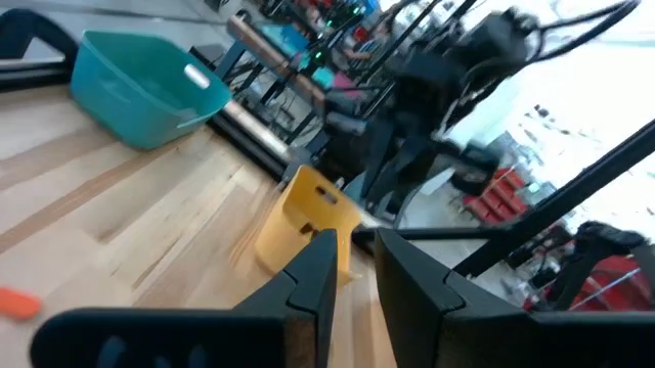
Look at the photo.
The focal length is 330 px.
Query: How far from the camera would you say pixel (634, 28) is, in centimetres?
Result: 293.8 cm or so.
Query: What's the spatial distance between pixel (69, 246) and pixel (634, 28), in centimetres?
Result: Around 422.8 cm.
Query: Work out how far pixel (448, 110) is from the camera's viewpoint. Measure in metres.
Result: I'd estimate 0.318 m.
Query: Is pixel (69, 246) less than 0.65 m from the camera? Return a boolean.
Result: true
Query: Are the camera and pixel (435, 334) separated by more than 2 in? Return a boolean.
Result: true
